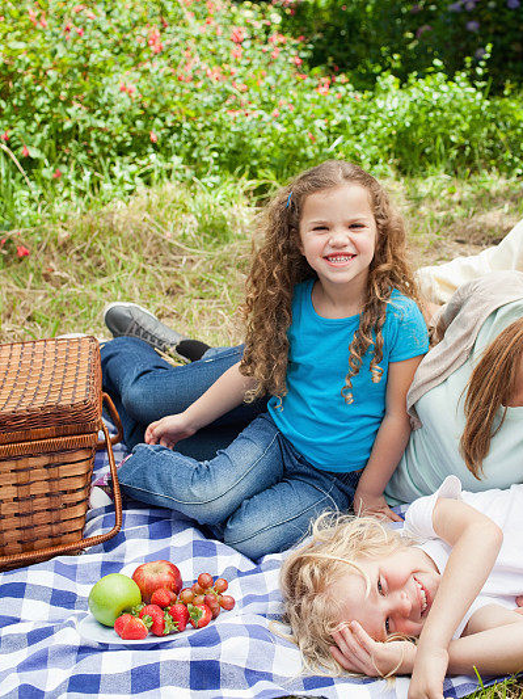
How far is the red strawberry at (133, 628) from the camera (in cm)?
236.1
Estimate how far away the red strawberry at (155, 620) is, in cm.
241.0
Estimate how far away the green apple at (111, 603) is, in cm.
242.6
